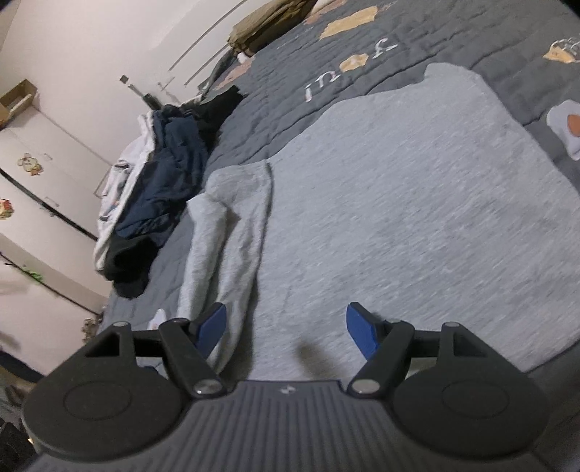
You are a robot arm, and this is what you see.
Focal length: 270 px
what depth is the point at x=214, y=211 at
The camera is 30.3 cm from the point at x=214, y=211.
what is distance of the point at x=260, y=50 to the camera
The camera is 107.1 cm from the point at x=260, y=50.
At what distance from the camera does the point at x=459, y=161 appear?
Somewhere near 15.0 cm.
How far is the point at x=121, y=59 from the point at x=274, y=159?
Looks like 193.6 cm.
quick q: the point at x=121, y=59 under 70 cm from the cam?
No.
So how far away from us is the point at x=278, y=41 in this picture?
Close to 97.5 cm.
